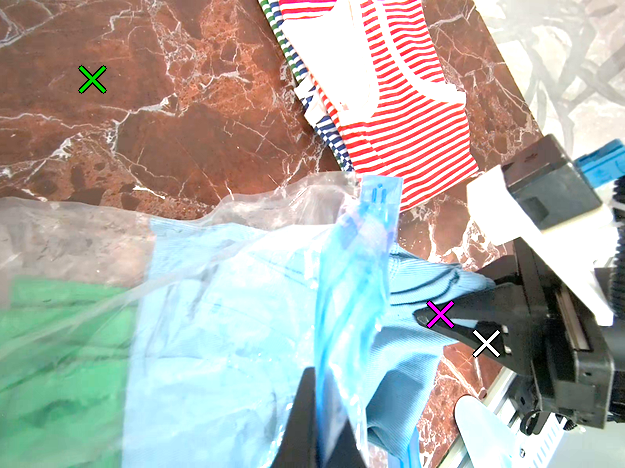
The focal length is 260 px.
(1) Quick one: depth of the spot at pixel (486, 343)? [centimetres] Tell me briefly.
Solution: It's roughly 19.1 cm from the lens.
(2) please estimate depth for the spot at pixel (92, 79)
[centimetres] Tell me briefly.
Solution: Roughly 24.5 cm.
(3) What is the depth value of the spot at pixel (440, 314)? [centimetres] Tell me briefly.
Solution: I'd estimate 19.5 cm.
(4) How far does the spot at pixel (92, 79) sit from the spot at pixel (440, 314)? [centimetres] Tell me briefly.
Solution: It comes to 35.8 cm.
